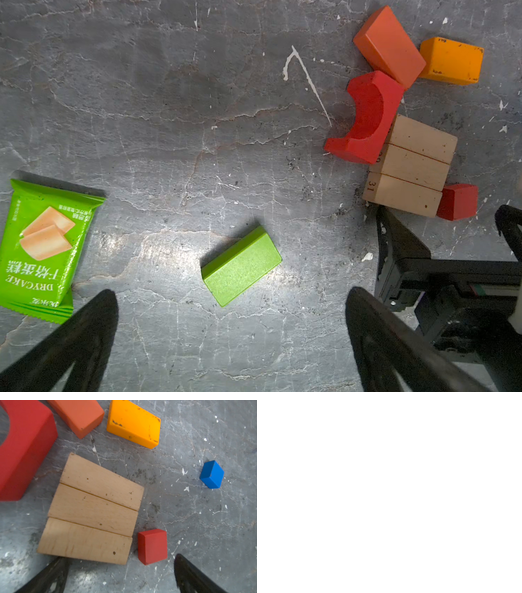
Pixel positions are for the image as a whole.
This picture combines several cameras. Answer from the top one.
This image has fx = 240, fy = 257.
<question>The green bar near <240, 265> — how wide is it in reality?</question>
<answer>around 3.3 centimetres</answer>
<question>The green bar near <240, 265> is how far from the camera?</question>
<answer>around 18.5 centimetres</answer>
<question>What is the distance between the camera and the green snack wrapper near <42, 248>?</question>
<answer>around 15.1 centimetres</answer>
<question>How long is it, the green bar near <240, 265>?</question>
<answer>around 6.0 centimetres</answer>
